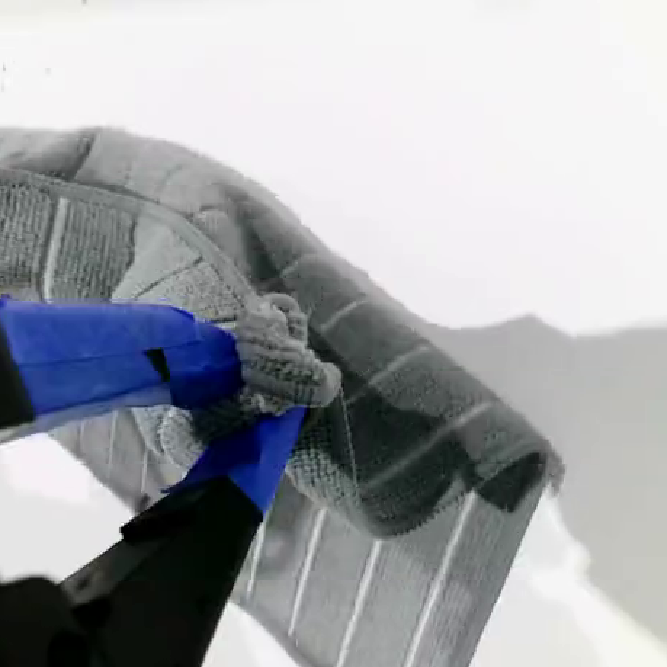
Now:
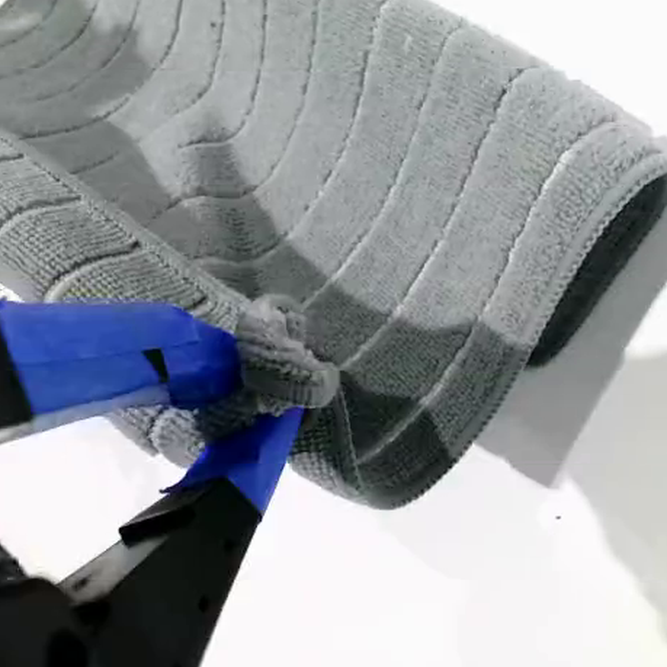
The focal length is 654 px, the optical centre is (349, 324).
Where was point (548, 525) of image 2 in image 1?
out of view
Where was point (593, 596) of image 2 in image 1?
out of view
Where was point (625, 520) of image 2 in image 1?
out of view
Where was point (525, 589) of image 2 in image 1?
out of view
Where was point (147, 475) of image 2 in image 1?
out of view
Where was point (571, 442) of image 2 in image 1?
out of view
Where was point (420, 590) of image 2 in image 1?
out of view
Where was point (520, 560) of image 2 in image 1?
out of view
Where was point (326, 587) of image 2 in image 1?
out of view
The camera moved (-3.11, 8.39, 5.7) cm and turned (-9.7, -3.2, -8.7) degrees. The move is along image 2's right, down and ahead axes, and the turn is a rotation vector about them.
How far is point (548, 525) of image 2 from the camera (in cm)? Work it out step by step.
In image 1: out of view, so can't triangulate
Depth: about 21.1 cm
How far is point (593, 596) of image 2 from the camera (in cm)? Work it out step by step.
In image 1: out of view, so can't triangulate
Depth: about 20.5 cm
